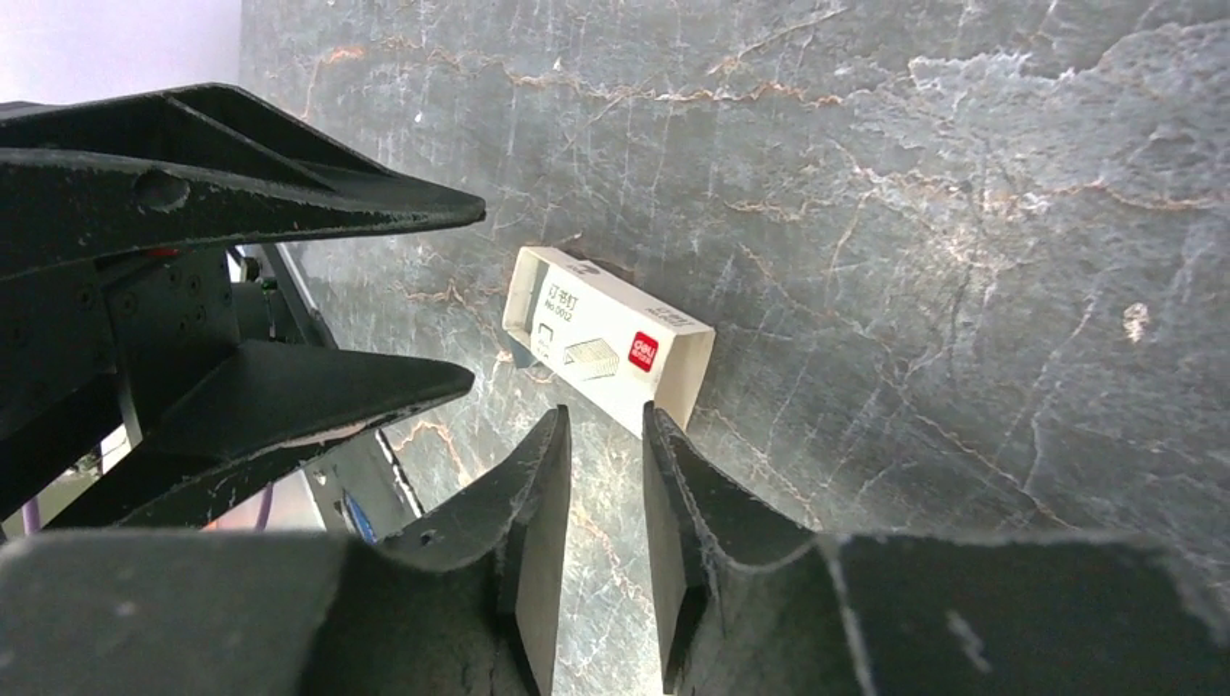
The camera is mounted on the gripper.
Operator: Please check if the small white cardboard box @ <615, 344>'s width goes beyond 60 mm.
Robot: nope
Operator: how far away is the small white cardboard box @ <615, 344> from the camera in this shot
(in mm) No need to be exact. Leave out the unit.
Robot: 165
